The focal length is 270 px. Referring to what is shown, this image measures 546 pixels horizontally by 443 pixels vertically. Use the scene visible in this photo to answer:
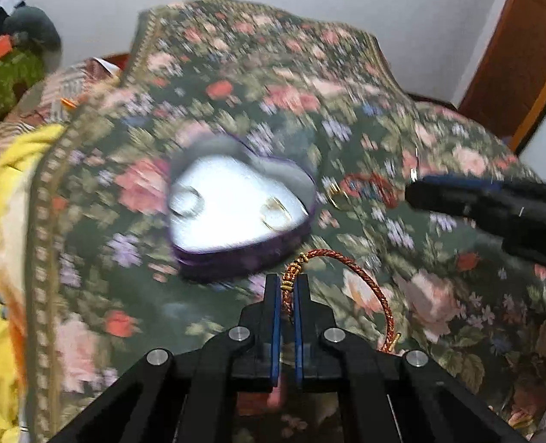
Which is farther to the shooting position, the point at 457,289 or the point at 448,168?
the point at 448,168

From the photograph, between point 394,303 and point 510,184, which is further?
point 394,303

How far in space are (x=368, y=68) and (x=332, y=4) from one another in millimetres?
932

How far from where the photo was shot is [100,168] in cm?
19.2

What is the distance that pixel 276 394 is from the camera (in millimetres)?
117

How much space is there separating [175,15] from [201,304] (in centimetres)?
68.8

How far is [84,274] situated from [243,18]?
773 mm

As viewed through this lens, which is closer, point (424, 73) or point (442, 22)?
point (442, 22)

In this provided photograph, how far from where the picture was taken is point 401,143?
0.263 m

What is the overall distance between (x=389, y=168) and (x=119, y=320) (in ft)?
0.873

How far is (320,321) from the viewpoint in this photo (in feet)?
0.286

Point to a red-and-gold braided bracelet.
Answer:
[373,283]

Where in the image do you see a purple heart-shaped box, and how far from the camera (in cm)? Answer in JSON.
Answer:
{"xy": [240, 210], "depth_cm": 16.6}

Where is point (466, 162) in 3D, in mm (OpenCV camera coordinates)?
(218, -66, 237)

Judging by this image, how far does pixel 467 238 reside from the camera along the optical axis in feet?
0.631

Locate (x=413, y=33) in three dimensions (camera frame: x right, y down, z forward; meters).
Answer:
(0.951, -1.302, 1.293)

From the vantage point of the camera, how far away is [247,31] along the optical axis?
0.586 meters

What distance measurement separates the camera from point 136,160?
0.204 metres

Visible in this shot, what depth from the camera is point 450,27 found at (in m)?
1.214
